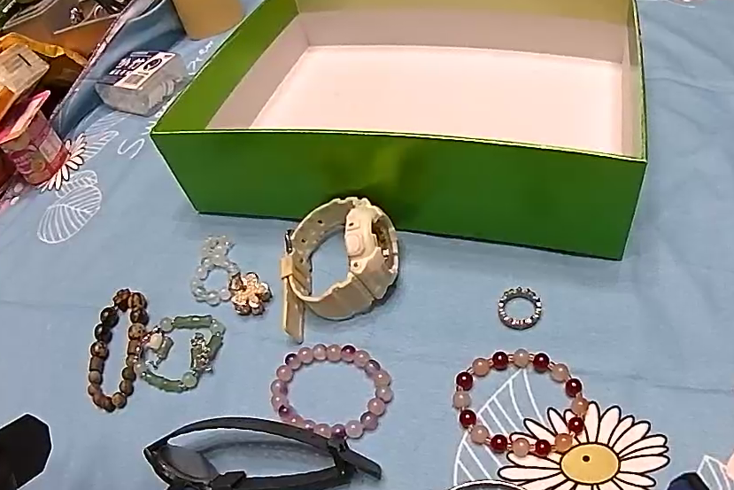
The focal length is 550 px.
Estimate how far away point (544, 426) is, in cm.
24.6
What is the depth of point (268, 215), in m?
0.326
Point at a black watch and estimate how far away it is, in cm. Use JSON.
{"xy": [173, 462], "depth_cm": 23.1}
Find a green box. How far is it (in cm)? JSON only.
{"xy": [547, 58], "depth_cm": 38.8}
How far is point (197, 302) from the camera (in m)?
0.302
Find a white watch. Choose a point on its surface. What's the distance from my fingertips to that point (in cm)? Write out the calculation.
Where the fingertips would meet: pixel (443, 476), depth ≈ 12.9 cm
White watch: pixel (370, 238), depth ≈ 26.3 cm
Ahead = object depth - fingertip depth = 26.3 - 12.9 = 13.4 cm
Right of the fingertips ≈ -3.4 cm
Down from the fingertips ≈ -7.9 cm
Straight-line distance = sqrt(ahead^2 + right^2 + down^2) = sqrt(13.4^2 + (-3.4)^2 + (-7.9)^2) = 15.9 cm
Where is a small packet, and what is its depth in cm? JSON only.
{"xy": [144, 79], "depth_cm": 39.9}
